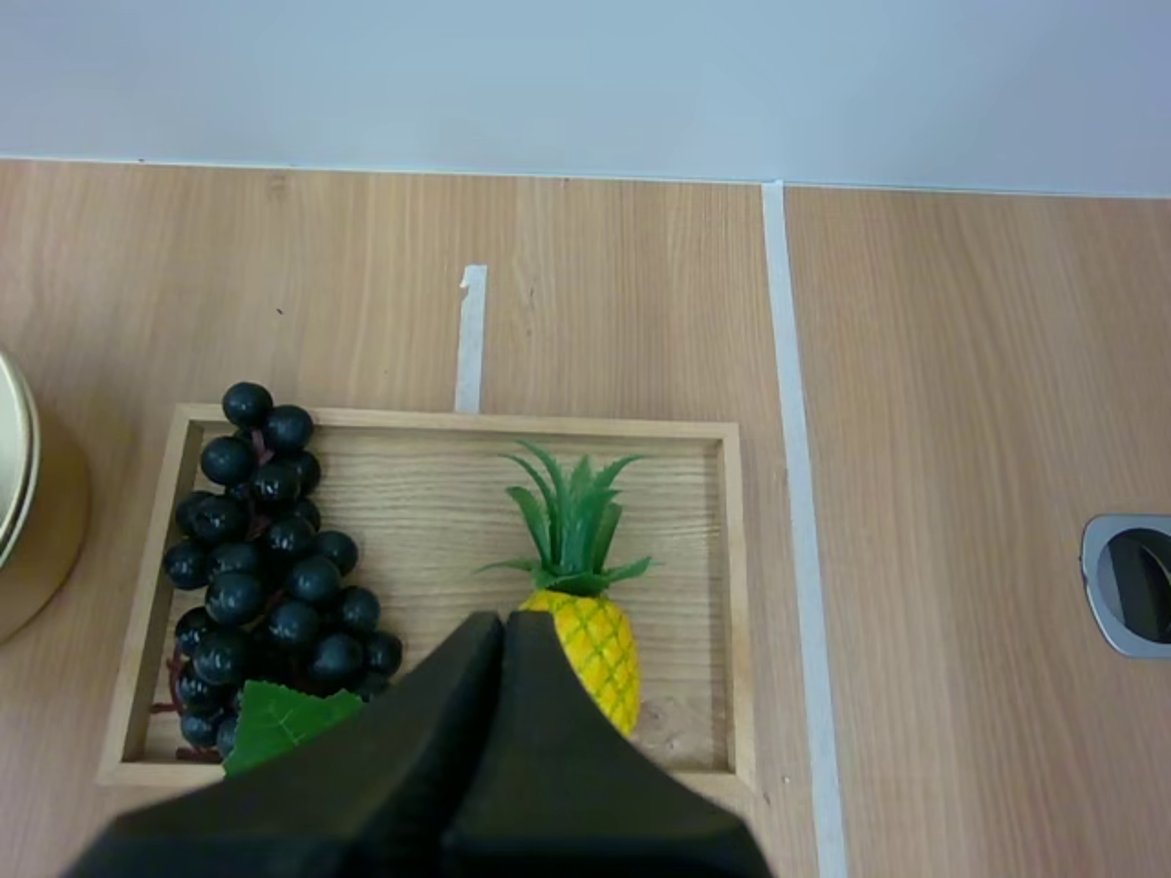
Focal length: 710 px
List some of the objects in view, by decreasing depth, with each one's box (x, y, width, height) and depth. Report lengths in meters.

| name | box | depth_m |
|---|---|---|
| wooden tray | [99, 404, 657, 403] | 0.329 |
| round beige container | [0, 357, 90, 285] | 0.290 |
| yellow toy pineapple | [485, 441, 166, 294] | 0.276 |
| black grape bunch | [156, 382, 247, 379] | 0.269 |

